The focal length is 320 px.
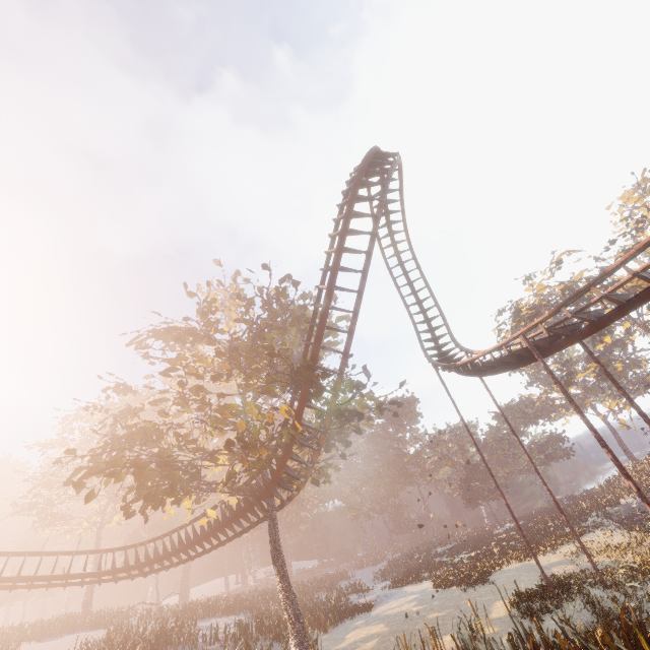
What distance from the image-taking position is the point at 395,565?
42625 millimetres

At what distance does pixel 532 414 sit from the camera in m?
63.3

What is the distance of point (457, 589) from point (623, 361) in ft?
189

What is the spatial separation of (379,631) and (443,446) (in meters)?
50.9

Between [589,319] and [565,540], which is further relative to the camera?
[565,540]

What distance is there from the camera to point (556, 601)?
1312cm

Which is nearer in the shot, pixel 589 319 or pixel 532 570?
pixel 589 319

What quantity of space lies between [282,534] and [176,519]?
22203 mm

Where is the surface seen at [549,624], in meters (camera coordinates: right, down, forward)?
(8.37, 11.12, 12.09)

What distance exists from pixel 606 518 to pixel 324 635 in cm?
2674

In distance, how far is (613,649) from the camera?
715 cm

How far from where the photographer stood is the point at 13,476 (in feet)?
212

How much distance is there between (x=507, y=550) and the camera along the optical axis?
86.7 feet

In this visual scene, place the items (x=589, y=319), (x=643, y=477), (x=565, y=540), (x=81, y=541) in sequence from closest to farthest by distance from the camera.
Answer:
(x=589, y=319) → (x=565, y=540) → (x=643, y=477) → (x=81, y=541)

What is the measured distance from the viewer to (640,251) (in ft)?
28.8

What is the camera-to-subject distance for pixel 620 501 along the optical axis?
34.8 metres

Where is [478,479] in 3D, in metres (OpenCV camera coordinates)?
(23.14, 23.29, 48.88)

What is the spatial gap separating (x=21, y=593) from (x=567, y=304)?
7492 centimetres

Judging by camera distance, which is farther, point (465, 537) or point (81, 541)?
point (81, 541)

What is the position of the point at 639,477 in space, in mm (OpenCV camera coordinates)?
(38355, 18651, 39656)

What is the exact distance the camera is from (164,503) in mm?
14742

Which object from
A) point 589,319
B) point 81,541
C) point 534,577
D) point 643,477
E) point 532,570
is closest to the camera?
point 589,319

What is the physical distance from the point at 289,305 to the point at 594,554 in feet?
81.2
